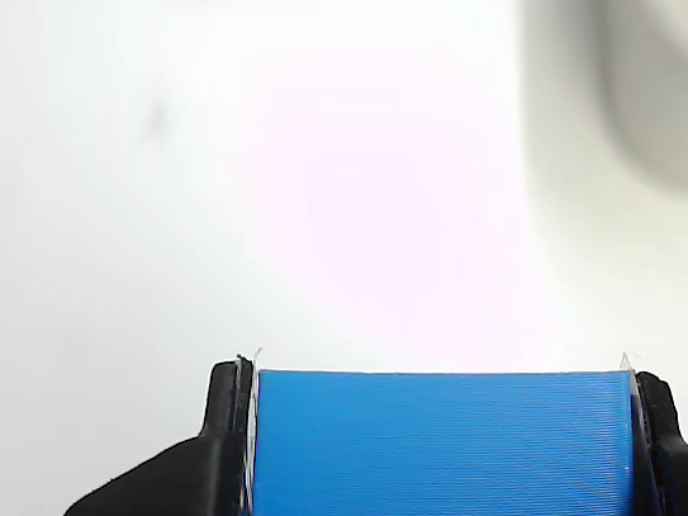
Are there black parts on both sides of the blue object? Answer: Yes, on both sides
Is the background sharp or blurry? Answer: The background is blurry and very bright.
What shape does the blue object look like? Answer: Roughly rectangular
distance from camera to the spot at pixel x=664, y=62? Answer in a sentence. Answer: The estimated depth of the spot at pixel x=664, y=62 from the camera is 40.4 cm.
